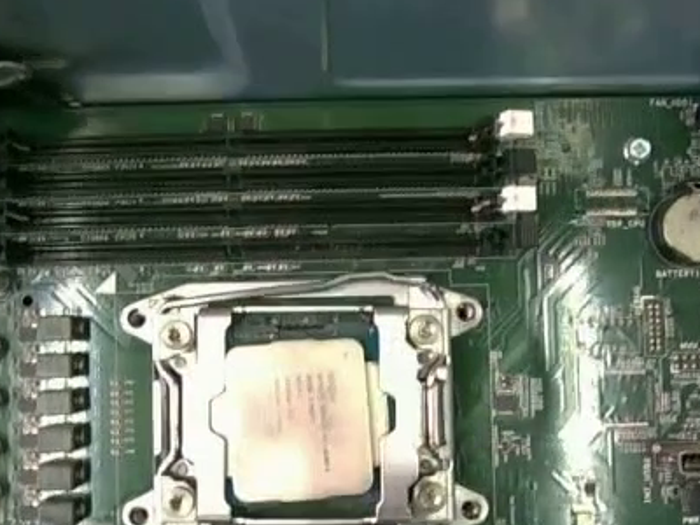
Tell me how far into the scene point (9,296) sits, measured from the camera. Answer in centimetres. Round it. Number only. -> 20
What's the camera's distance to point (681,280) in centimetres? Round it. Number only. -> 20
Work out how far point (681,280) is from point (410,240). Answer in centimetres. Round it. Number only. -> 8
